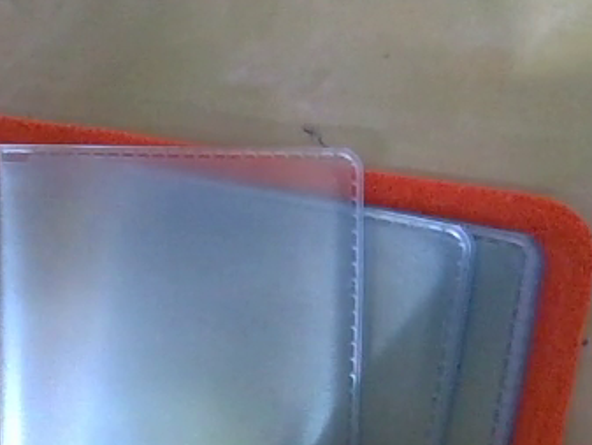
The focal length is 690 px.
Q: Estimate how far point (167, 146) lies from point (260, 18) in the physical scene. Give it in inches.
A: 1
Q: Camera-to-point (260, 18) range? Give it in inches.
A: 4
Q: Is point (334, 284) less than 2 inches from the camera? Yes or no?
A: No
Q: How far away from the viewer does point (43, 57) sit? Give it in inches.
A: 5
Q: Next, the distance between point (334, 284) and point (99, 57). Give it in inches.
A: 2
